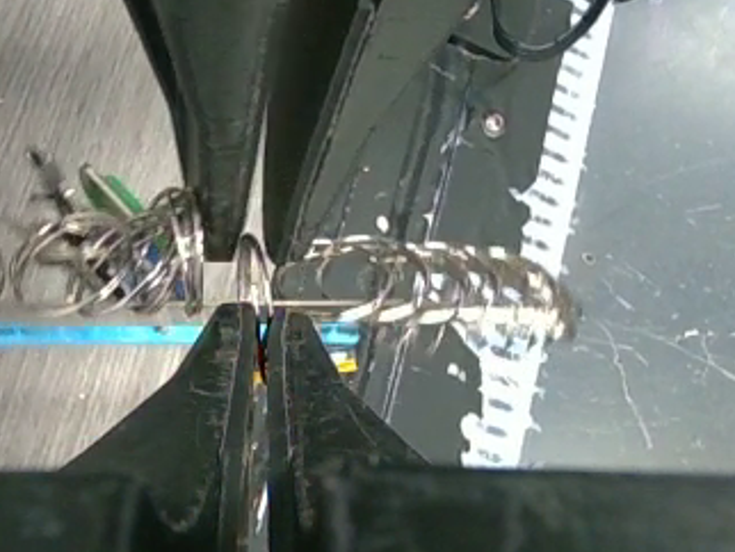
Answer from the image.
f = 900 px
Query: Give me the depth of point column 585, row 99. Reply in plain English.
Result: About 441 millimeters from the camera.
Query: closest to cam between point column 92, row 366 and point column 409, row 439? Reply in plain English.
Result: Point column 92, row 366, by the look of it.
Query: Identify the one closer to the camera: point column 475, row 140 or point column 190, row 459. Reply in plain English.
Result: Should be point column 190, row 459.
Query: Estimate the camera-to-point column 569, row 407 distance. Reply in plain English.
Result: About 418 millimeters from the camera.
